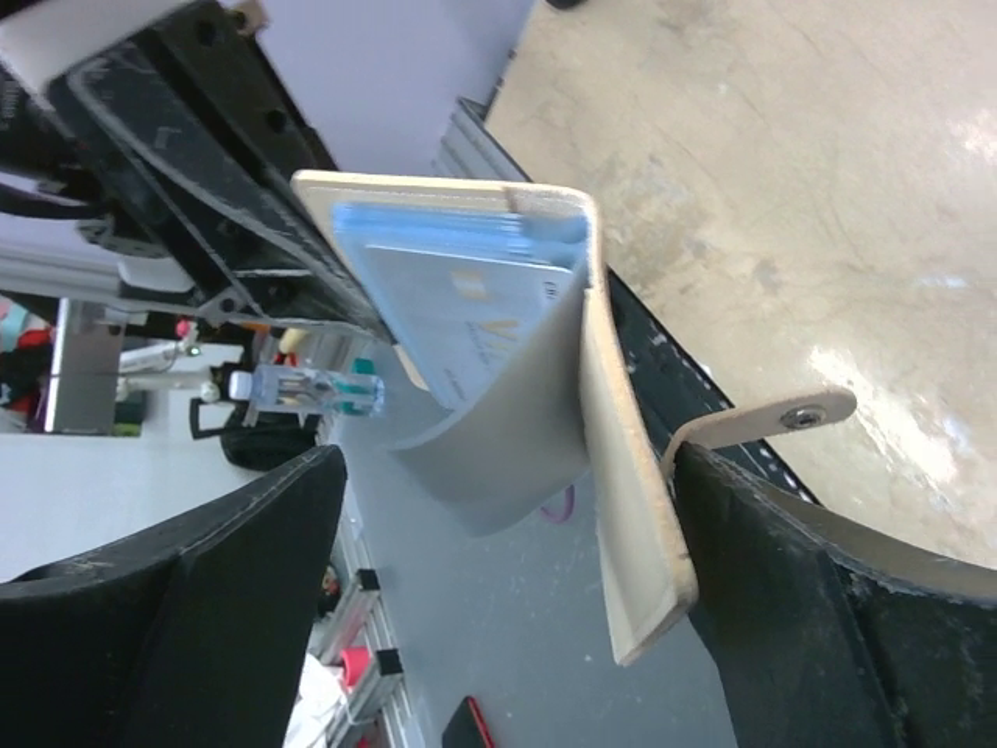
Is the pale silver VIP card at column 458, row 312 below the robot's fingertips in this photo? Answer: No.
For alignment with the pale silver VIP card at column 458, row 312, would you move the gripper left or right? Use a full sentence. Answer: To bring the tool in line with the pale silver VIP card at column 458, row 312, nudge it left.
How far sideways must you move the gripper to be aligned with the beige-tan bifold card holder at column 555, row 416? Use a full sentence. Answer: Compared with the fingertips, the beige-tan bifold card holder at column 555, row 416 sits off to the side by 1.2 centimetres right.
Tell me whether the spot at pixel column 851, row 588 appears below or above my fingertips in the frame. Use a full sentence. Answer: In the frame, the spot at pixel column 851, row 588 is below the fingertips.
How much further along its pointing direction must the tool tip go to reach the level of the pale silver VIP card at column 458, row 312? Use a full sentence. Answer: The approach-axis offset between the TCP and the pale silver VIP card at column 458, row 312 is 3.5 centimetres.
